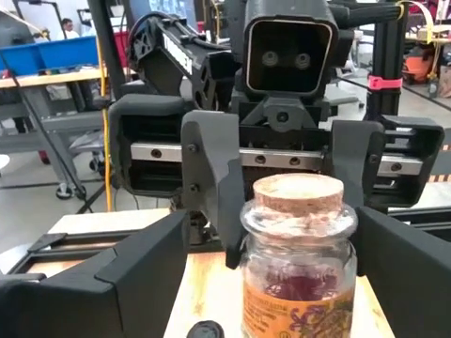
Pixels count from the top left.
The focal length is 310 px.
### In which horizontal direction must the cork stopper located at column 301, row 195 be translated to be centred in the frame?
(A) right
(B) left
B

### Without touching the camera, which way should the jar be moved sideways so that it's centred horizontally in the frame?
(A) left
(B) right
A

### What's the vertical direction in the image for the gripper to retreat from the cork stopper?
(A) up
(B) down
B

